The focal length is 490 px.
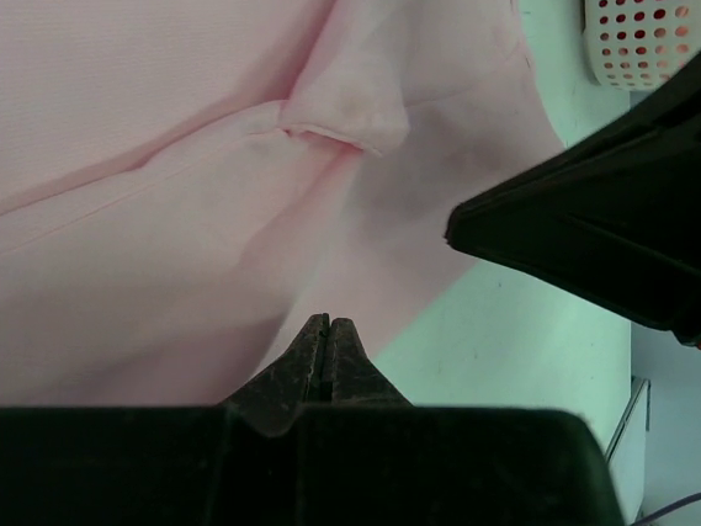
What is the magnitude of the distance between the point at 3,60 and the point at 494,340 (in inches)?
10.80

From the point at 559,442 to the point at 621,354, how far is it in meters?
0.62

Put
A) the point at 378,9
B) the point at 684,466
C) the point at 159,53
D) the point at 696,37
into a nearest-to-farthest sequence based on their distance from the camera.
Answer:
the point at 159,53 < the point at 378,9 < the point at 696,37 < the point at 684,466

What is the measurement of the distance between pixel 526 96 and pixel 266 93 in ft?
0.63

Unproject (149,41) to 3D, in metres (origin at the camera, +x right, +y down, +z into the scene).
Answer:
(-0.053, -0.059, 0.128)

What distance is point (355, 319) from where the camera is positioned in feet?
0.66

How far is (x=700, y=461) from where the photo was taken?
0.67m

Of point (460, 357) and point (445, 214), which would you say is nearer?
point (445, 214)

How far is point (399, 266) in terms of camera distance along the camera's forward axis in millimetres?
220

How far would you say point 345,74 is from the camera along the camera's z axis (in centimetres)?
16.4

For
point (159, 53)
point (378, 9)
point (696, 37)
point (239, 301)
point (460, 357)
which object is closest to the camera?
point (159, 53)

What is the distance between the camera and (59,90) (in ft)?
0.37

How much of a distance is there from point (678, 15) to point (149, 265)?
1.185 feet

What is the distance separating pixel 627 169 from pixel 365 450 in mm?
145

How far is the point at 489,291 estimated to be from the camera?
0.29 meters

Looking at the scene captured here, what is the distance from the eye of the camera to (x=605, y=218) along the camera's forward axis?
0.511 feet

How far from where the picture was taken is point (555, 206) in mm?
157

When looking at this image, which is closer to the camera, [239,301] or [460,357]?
[239,301]

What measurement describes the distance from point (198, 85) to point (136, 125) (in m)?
0.02

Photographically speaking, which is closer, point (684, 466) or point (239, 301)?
point (239, 301)

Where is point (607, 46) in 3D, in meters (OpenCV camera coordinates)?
(0.189, -0.159, 0.355)

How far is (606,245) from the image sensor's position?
160 mm

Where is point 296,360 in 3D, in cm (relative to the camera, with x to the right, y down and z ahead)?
(-1.2, 2.1, 10.5)
